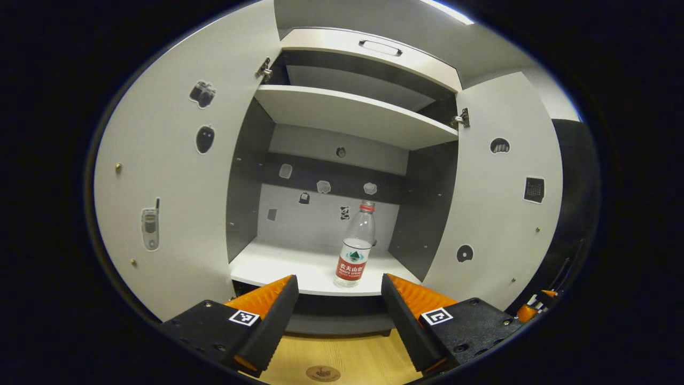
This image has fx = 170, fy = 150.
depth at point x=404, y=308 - 0.08 meters.
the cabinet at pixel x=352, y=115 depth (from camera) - 0.38 meters.
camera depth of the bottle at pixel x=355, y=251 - 0.31 meters.
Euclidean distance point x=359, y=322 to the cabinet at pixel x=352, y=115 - 0.67 meters.
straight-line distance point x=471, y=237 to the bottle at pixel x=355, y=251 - 0.23 meters.
